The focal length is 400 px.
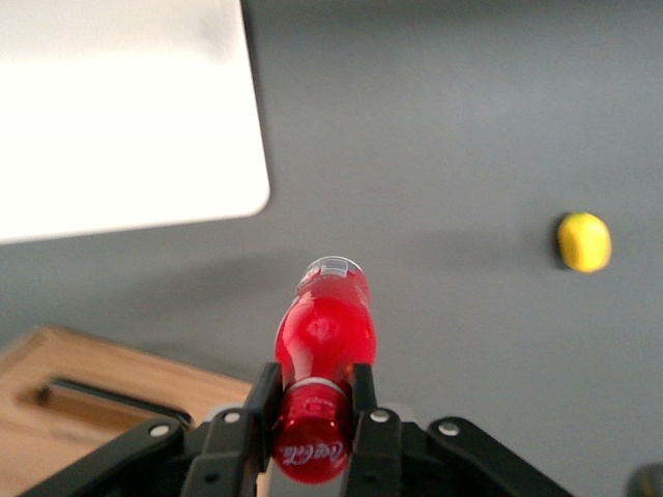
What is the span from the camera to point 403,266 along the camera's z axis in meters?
0.539

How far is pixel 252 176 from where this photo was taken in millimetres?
486

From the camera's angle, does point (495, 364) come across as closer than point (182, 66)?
No

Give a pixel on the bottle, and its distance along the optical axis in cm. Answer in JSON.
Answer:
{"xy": [323, 329], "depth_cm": 16.7}

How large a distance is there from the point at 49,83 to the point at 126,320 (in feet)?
0.992

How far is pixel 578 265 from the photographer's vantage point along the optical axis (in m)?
0.515

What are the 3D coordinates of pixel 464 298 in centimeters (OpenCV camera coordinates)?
(18.0, 7.0, 56.0)

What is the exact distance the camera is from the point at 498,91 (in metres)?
0.473

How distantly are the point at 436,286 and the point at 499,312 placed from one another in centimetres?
10.5

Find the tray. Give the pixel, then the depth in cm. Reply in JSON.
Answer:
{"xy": [124, 114], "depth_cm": 45.8}

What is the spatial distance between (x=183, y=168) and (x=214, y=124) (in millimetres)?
65

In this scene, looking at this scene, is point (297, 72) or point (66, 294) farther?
point (66, 294)

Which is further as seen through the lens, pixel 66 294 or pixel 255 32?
pixel 66 294

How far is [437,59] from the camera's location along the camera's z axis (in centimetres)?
45.8

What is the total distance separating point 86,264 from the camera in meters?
0.514

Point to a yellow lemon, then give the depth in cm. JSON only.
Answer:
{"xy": [584, 241], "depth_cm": 49.7}

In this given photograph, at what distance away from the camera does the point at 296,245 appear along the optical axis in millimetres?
521

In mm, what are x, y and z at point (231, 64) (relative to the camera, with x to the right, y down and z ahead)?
(-118, -208, 446)

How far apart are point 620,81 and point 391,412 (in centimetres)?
55.2

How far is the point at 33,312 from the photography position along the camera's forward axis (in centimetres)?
53.1
